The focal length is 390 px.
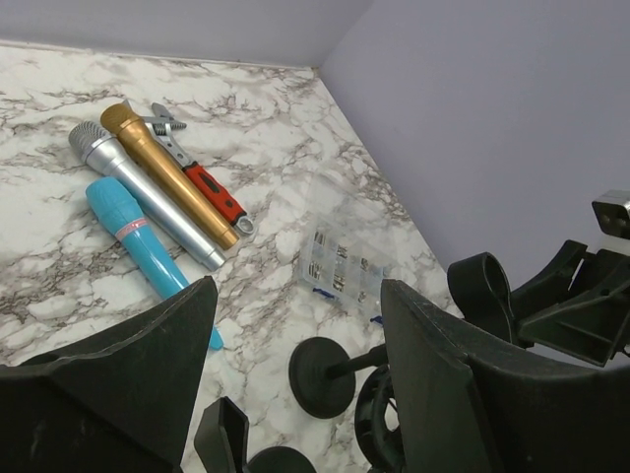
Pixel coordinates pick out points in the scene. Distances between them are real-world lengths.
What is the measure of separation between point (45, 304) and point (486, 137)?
80.4 centimetres

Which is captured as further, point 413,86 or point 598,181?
point 413,86

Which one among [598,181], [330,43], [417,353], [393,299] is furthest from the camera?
[330,43]

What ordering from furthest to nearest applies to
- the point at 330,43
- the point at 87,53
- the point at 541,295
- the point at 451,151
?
the point at 330,43
the point at 451,151
the point at 87,53
the point at 541,295

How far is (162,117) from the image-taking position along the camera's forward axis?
1.849ft

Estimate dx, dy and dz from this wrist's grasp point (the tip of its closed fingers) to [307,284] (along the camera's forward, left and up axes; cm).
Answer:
(45.8, 0.9, -4.9)

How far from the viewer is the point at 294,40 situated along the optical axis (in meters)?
0.823

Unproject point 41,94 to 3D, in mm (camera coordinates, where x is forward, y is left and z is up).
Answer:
(475, 344, 183)

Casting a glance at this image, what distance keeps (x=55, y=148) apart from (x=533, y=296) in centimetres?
54.8

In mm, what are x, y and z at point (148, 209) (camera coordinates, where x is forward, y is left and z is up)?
(470, 208, 39)

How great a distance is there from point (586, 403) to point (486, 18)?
0.884m

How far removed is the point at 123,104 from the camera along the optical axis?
19.37 inches

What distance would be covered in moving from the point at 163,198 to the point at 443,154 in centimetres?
62.6

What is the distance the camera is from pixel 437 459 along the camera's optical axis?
84 millimetres

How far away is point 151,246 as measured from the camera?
1.430 feet

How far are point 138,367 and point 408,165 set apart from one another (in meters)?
0.899

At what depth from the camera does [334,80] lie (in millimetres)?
969

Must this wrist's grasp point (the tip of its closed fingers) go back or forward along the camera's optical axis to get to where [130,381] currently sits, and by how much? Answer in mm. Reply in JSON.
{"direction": "back", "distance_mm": 71}

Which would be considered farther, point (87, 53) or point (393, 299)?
point (87, 53)

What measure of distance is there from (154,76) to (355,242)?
437mm

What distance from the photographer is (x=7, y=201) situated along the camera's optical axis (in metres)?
0.396

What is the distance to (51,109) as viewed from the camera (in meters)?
0.473

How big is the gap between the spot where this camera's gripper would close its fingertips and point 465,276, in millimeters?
262

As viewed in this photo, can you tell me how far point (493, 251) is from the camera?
860 millimetres

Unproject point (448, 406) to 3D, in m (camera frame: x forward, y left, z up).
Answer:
(0.077, -0.026, -0.033)

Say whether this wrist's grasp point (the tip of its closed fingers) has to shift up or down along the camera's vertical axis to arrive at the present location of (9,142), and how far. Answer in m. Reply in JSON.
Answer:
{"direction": "up", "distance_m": 0.129}
